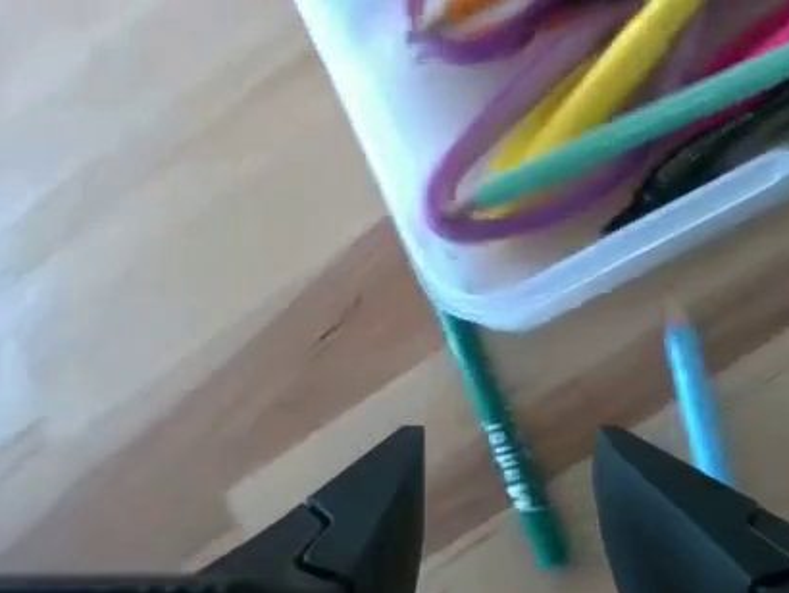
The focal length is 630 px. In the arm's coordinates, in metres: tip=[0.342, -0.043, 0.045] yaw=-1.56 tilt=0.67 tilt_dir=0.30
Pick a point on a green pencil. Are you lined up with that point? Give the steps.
Green pencil: at (501, 453)
Spot straight below the gripper: (545, 481)
Error right in the image ≈ -0.010 m
Error up in the image ≈ 0.007 m
Image right, in the arm's axes = (cos(yaw), sin(yaw)) = (cos(-1.56), sin(-1.56)) = (0.011, -1.000)
Image up, in the arm's axes = (-sin(yaw), cos(yaw)) = (1.000, 0.011)
Move = error right × image right + error up × image up = -0.010 × (0.011, -1.000) + 0.007 × (1.000, 0.011) = (0.007, 0.010) m
Goal = tip + move = (0.342, -0.043) + (0.007, 0.010) = (0.349, -0.033) m
Distance to move = √(0.007² + 0.010²) = 0.012 m
Lined up (within 0.02 m)? 0.012 < 0.02, so yes
